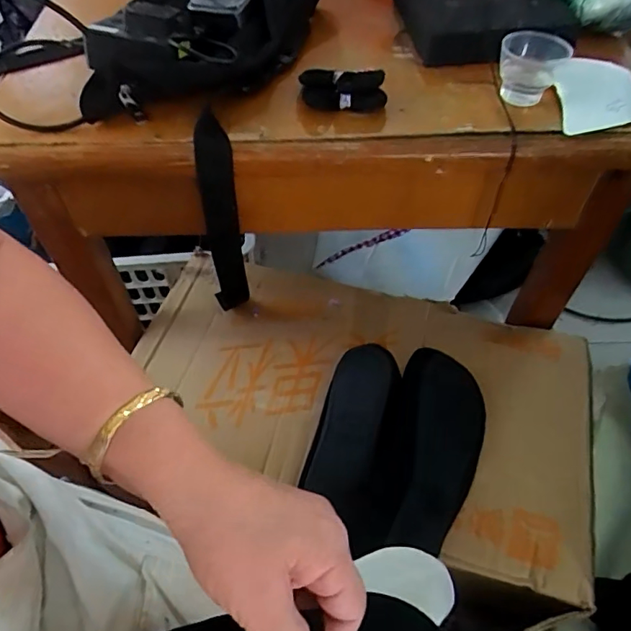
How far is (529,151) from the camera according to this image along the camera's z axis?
1.436 ft

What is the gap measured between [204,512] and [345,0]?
557 millimetres

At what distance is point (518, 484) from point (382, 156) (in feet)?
1.188

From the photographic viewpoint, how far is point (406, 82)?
467 mm

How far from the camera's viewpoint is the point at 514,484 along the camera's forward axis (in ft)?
1.748

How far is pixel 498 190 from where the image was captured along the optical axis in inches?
18.77

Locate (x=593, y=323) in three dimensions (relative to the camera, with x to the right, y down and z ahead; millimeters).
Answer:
(557, 15, 1023)

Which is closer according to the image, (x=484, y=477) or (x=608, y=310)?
(x=484, y=477)

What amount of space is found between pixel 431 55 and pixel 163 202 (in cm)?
28.7

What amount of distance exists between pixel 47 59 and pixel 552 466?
655 millimetres

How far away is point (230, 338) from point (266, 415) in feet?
0.381

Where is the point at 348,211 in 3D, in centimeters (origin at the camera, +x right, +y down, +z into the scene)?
(3.2, -10.1, 49.5)

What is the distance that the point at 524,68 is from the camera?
0.449 metres

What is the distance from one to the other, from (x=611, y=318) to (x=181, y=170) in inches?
38.04

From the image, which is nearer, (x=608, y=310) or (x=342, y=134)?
(x=342, y=134)

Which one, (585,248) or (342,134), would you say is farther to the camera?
(585,248)

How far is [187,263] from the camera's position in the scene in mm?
737

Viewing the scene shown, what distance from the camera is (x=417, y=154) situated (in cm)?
43.3

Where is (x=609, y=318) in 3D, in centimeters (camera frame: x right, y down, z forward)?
(60.9, 0.5, 105.6)

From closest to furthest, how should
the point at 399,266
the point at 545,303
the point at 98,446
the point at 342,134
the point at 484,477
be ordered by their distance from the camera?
the point at 98,446
the point at 342,134
the point at 484,477
the point at 545,303
the point at 399,266

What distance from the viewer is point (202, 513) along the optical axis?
0.789 feet

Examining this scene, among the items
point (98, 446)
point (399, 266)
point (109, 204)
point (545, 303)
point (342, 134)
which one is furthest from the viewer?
point (399, 266)

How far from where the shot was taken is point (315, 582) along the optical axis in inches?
9.76
